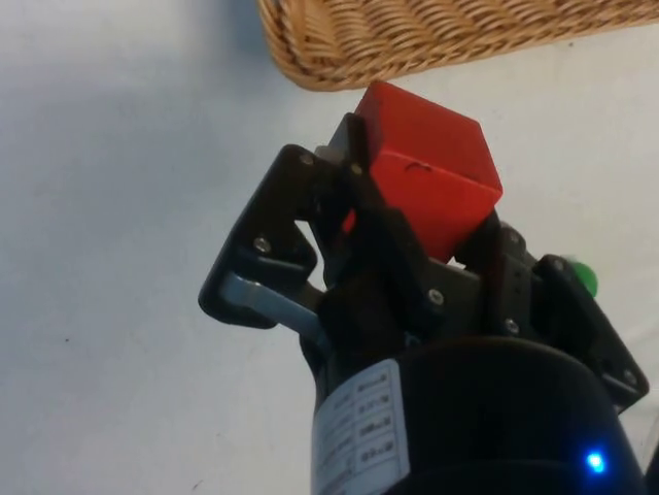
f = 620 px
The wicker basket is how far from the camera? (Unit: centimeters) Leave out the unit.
31.9

